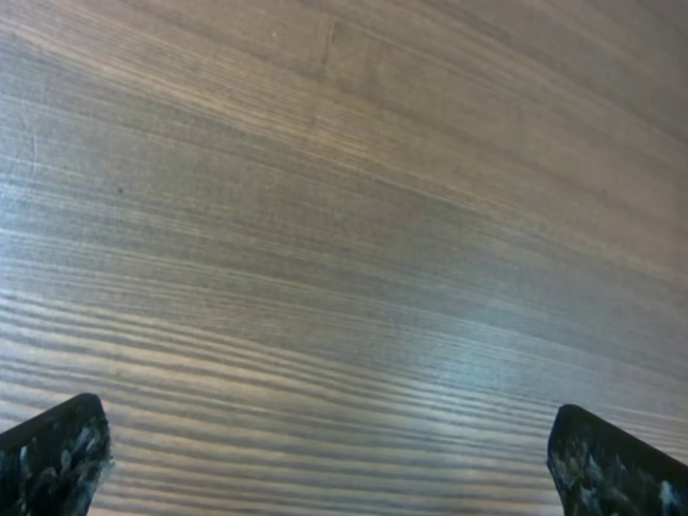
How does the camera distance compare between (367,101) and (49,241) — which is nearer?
(49,241)

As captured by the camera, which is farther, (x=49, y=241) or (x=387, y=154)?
(x=387, y=154)

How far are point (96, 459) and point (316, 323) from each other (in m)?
0.184

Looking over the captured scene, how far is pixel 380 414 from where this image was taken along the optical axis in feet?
0.920

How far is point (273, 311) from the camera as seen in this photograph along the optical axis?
263 mm

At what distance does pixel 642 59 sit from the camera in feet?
1.527

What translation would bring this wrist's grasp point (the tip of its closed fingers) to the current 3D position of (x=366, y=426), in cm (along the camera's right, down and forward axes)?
(1.6, 6.6, 18.0)

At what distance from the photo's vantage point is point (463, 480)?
0.975 feet

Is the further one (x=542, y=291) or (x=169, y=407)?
(x=542, y=291)

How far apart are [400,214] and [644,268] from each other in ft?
0.817

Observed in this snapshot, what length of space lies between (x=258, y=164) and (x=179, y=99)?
0.184ft

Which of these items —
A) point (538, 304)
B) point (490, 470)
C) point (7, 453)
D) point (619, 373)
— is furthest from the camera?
point (619, 373)

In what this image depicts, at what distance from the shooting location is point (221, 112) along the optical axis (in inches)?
10.62

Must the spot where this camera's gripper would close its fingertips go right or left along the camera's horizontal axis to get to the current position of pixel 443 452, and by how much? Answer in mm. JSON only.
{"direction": "right", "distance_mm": 66}

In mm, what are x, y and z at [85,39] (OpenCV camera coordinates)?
(-138, -117, 244)

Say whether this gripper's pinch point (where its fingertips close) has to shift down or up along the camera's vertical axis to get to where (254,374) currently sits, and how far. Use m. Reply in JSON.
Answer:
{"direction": "down", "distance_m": 0.030}

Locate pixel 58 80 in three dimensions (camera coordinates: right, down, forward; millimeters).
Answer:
(-148, -91, 235)

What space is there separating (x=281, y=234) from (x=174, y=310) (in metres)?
0.074

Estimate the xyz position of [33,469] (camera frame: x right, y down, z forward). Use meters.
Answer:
(-0.049, 0.033, 0.072)

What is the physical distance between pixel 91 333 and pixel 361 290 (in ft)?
0.493

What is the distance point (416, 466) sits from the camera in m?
0.285

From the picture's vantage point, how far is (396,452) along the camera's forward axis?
28.1 centimetres

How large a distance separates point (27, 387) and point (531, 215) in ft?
1.116

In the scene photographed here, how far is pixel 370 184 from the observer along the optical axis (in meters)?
0.305

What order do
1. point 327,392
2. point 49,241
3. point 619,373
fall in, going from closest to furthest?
point 49,241
point 327,392
point 619,373

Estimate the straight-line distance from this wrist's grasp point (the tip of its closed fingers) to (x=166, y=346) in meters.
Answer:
0.167

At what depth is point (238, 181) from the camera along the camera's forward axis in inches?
10.51
